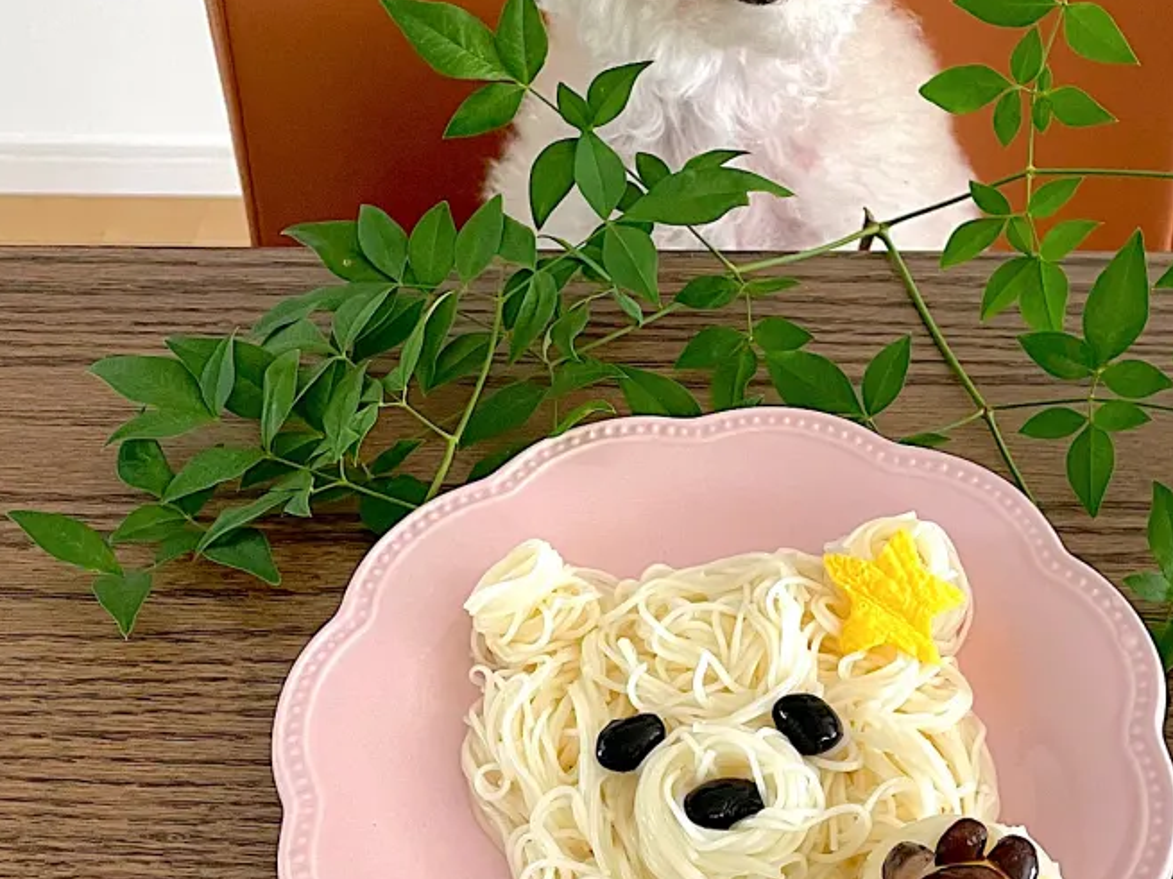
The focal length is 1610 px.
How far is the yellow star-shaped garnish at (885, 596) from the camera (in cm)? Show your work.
Opposite edges: (835, 596), (963, 596)
Actual span: about 4.3 cm
Apparent span = 963 - 835 = 128 px
Depth = focal length * actual span / apparent span = 1610 * 4.3 / 128 = 54.1 cm
